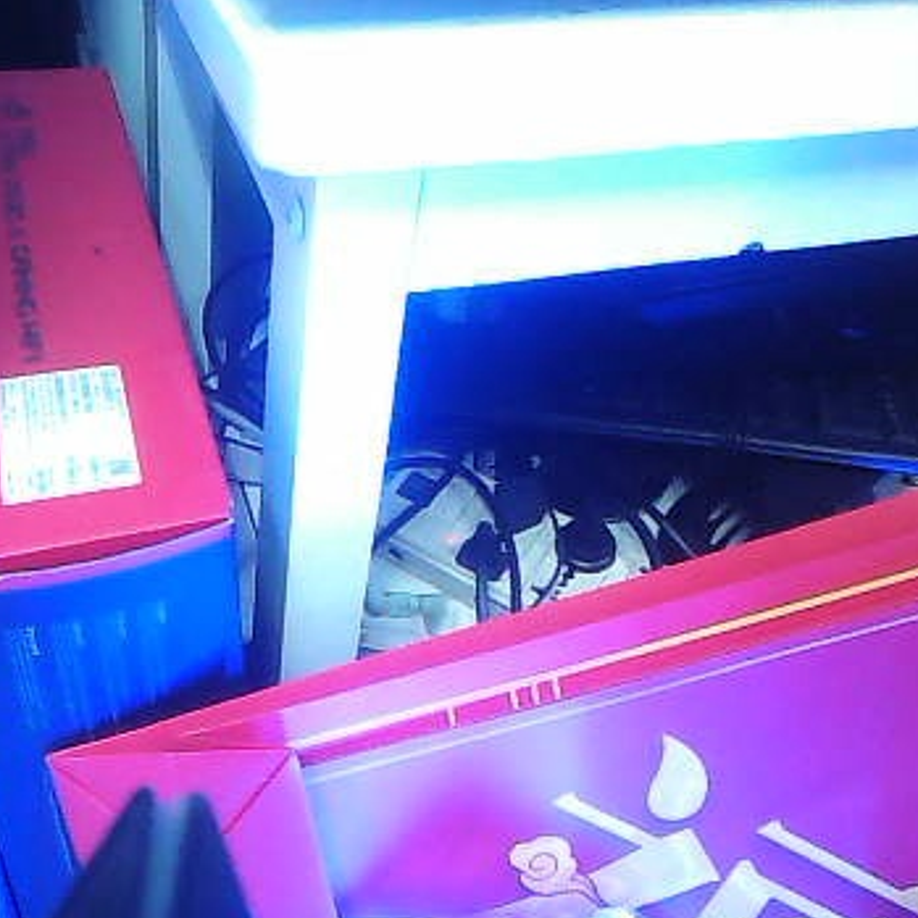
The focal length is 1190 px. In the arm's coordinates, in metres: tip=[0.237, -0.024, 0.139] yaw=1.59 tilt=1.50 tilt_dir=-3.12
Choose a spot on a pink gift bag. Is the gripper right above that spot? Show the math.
Pink gift bag: at (687, 748)
Spot straight below the gripper: below the image
Error right in the image ≈ 0.164 m
Error up in the image ≈ 0.251 m
Image right, in the arm's axes = (cos(yaw), sin(yaw)) = (cos(1.59), sin(1.59)) = (-0.019, 1.000)
Image up, in the arm's axes = (-sin(yaw), cos(yaw)) = (-1.000, -0.019)
Move = error right × image right + error up × image up = 0.164 × (-0.019, 1.000) + 0.251 × (-1.000, -0.019) = (-0.254, 0.159) m
New position = tip + move = (0.237, -0.024) + (-0.254, 0.159) = (-0.017, 0.135) m
Distance to move = √((-0.254)² + 0.159²) = 0.300 m
Lined up (within 0.02 m)? 0.300 ≥ 0.02, so no
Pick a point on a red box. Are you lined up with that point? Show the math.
Red box: at (53, 411)
Spot straight below the gripper: below the image
Error right in the image ≈ -0.083 m
Error up in the image ≈ 0.303 m
Image right, in the arm's axes = (cos(yaw), sin(yaw)) = (cos(1.59), sin(1.59)) = (-0.019, 1.000)
Image up, in the arm's axes = (-sin(yaw), cos(yaw)) = (-1.000, -0.019)
Move = error right × image right + error up × image up = -0.083 × (-0.019, 1.000) + 0.303 × (-1.000, -0.019) = (-0.301, -0.089) m
New position = tip + move = (0.237, -0.024) + (-0.301, -0.089) = (-0.064, -0.113) m
Distance to move = √((-0.301)² + (-0.089)²) = 0.314 m
Lined up (within 0.02 m)? 0.314 ≥ 0.02, so no
